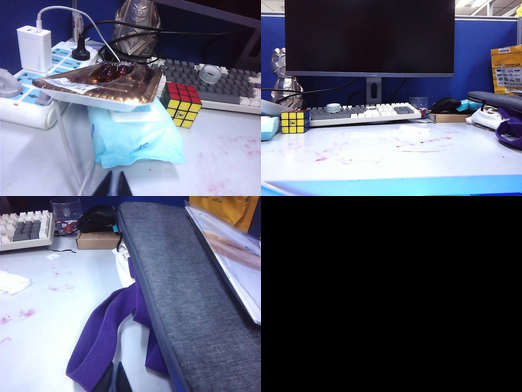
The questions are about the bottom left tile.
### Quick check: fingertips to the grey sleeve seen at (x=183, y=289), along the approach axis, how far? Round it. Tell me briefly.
Approx. 13 cm.

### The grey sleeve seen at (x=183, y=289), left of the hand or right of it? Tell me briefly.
Going by the photo, right.

